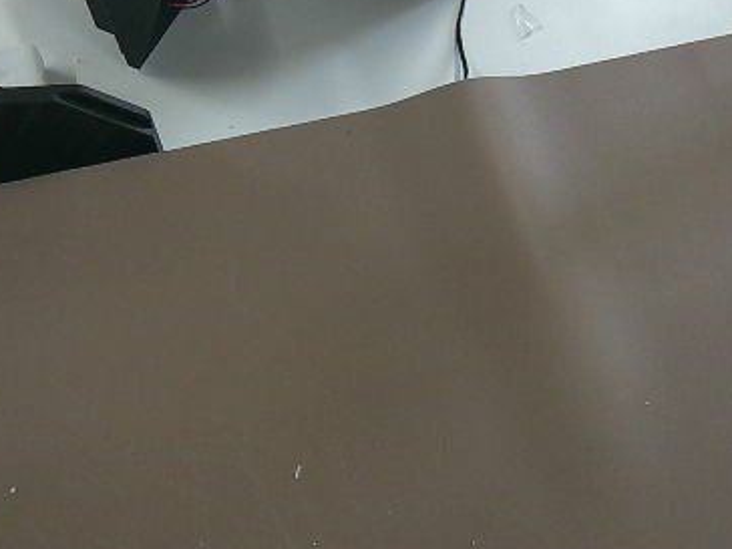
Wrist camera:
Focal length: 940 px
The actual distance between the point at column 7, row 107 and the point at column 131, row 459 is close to 204 millimeters.
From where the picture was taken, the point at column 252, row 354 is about 512 millimeters away.
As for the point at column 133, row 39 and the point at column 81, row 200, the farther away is the point at column 133, row 39.
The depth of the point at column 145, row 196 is 544 millimeters.
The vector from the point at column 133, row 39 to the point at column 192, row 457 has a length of 318 millimeters.
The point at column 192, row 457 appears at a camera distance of 492 millimeters.
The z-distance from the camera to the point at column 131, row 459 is 491 millimeters.
